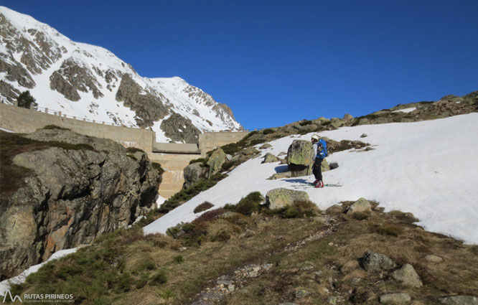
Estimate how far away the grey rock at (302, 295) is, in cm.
564.1
